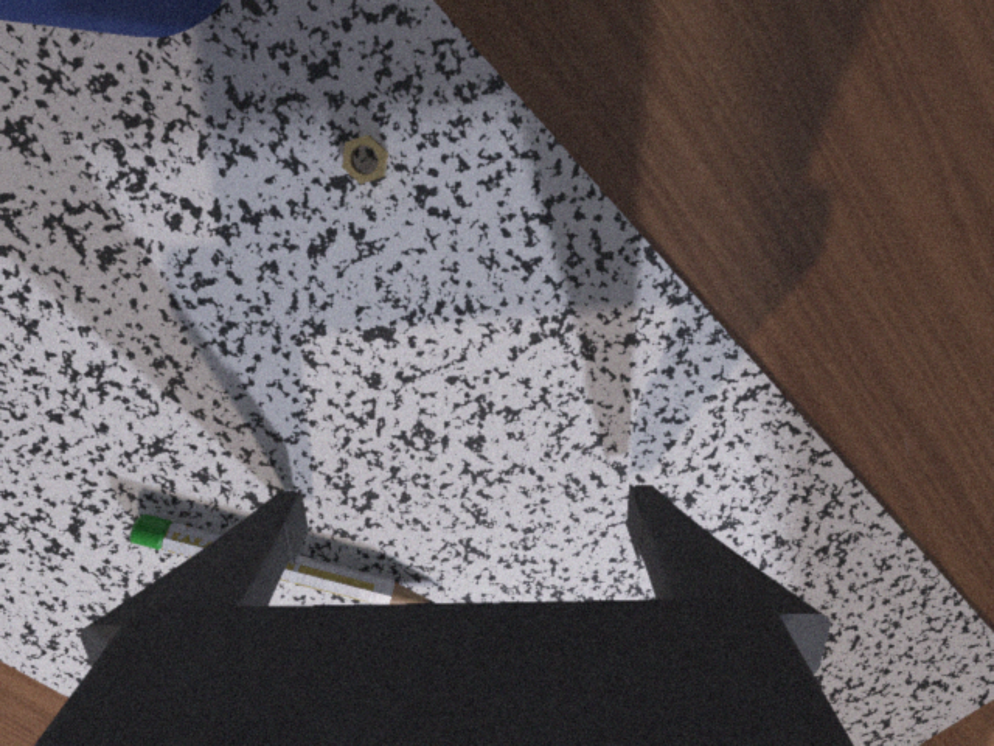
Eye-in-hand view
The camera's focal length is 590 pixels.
how far do I still have to push forward to be even with the nut
(in cm) Format: JSON
=> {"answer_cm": 0.6}
Find the gripper displacement, left-right and up-down in the camera view, that aligns it with the nut. (in cm) Format: JSON Use signs: + is right and up.
=> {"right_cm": -2.6, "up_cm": 9.4}
Do I correct left or right to get aligned with the pencil? Format: JSON
=> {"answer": "left"}
In which direction and by how much should the end effector translate sideways to align with point <2, 210>? (in cm) Format: JSON Positive means right.
=> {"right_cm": -11.1}
how far forward along the gripper's axis is point <2, 210> relative to the finger tips
(in cm) Format: JSON
=> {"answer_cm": 0.6}
For alignment with the pencil, how much vertical motion in the tool frame does the gripper need? (in cm) Format: JSON Count up as positive.
=> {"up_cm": -2.1}
tool tip to point <895, 664>, distance please
(in cm) Format: JSON
=> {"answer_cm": 17.1}
So is point <202, 151> left of the fingers, or right of them? Format: JSON
=> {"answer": "left"}
